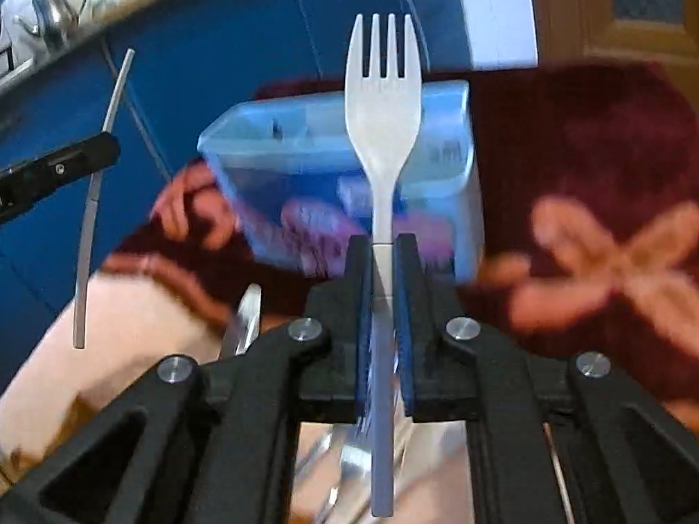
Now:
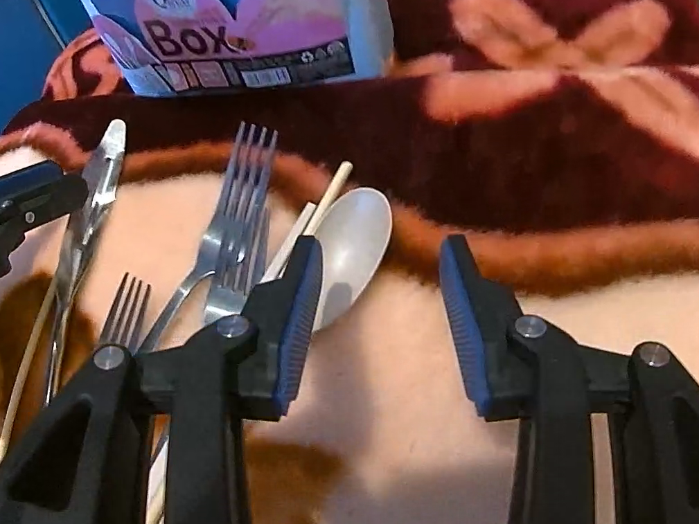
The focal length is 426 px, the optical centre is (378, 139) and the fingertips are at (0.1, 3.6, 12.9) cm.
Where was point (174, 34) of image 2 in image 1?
[314, 238]
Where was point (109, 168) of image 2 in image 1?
[248, 332]
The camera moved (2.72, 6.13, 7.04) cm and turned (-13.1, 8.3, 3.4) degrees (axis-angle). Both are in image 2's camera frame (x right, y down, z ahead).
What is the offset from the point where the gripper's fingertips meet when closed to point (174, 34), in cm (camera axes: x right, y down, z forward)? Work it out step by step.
In image 1: (314, 238)
Lens distortion: too large to triangulate
Depth ≈ 20.1 cm
Right of the camera ≈ -10.7 cm
Down from the camera ≈ -5.5 cm
Offset = (right, down, depth) - fingertips = (-10.7, -5.5, 20.1) - (0.1, 3.6, 12.9) = (-10.8, -9.1, 7.2) cm
Between the fingers? no
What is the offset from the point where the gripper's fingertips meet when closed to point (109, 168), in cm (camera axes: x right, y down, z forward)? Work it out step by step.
In image 1: (248, 332)
Lens distortion: too large to triangulate
Depth ≈ 20.1 cm
Right of the camera ≈ -14.9 cm
Down from the camera ≈ 1.6 cm
Offset = (right, down, depth) - fingertips = (-14.9, 1.6, 20.1) - (0.1, 3.6, 12.9) = (-15.0, -2.0, 7.2) cm
Between the fingers? no
